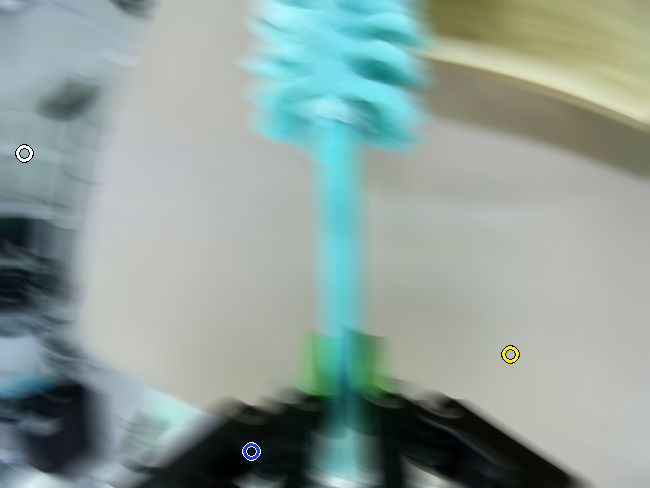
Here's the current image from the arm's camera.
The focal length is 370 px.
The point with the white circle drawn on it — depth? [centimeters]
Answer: 127.0 centimetres
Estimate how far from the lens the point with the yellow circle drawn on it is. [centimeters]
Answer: 35.2 centimetres
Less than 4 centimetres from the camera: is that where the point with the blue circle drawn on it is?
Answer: no
